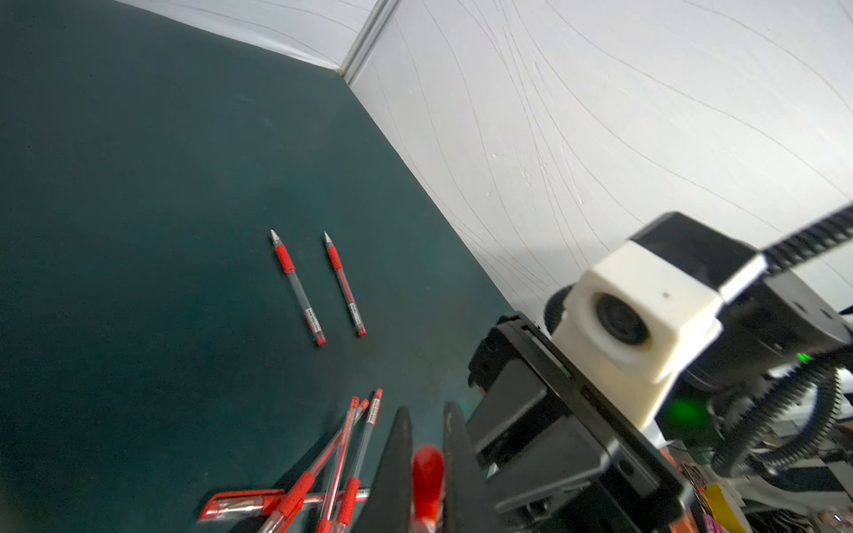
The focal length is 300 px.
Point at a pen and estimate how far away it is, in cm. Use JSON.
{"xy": [282, 254], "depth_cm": 32.9}
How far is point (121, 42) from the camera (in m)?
0.34
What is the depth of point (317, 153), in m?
0.48
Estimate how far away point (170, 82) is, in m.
0.36
